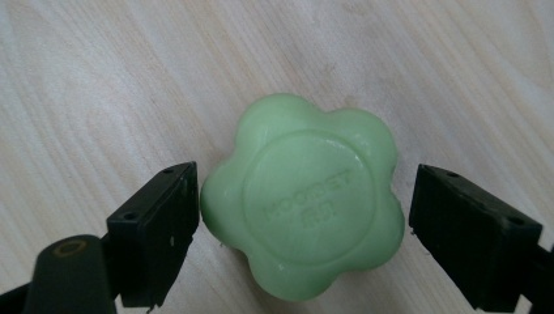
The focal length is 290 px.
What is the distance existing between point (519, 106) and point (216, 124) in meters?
0.129

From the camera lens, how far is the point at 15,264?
0.114m

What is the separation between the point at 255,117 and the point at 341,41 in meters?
0.058

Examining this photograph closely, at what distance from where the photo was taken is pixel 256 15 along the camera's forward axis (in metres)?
0.116

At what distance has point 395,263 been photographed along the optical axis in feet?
0.395

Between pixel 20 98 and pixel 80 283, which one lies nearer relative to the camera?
pixel 80 283

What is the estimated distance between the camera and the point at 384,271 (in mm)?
120

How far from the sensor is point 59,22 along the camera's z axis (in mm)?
113

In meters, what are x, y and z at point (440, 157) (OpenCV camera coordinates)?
(0.069, 0.000, 0.119)

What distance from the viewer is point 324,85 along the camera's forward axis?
4.60 inches

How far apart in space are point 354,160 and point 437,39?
76 millimetres

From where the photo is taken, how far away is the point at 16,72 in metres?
0.113

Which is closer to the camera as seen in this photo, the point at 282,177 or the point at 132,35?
the point at 282,177

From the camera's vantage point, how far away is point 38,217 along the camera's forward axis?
11.4 centimetres

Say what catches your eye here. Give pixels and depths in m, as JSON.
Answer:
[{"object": "green flower-shaped soap", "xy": [303, 207], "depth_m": 0.082}]

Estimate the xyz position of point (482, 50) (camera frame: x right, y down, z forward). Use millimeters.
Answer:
(87, -45, 119)

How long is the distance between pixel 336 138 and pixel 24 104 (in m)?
0.124

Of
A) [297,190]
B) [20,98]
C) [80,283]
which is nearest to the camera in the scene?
[80,283]
